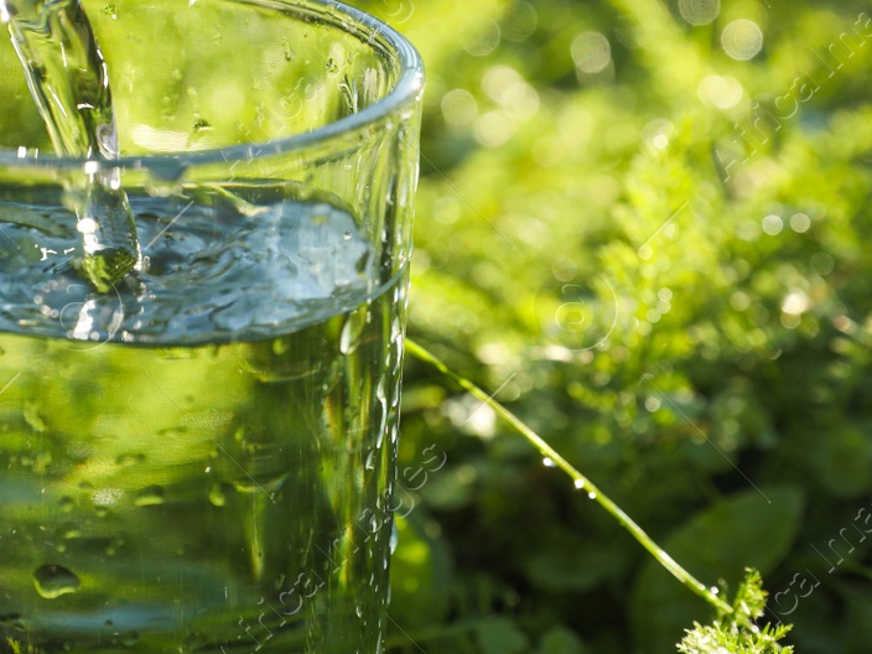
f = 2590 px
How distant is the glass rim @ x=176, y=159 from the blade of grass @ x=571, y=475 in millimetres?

around 95 millimeters

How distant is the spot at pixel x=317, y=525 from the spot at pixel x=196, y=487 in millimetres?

around 18 millimeters

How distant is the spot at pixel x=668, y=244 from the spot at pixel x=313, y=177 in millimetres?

around 97 millimeters

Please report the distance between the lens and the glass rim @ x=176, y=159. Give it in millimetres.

around 283 millimeters

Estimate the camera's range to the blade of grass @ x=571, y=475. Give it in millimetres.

around 350 millimeters

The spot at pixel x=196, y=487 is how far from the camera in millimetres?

around 298 millimeters

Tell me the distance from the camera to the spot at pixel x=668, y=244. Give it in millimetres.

around 376 millimeters

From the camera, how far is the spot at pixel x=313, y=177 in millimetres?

around 294 millimeters

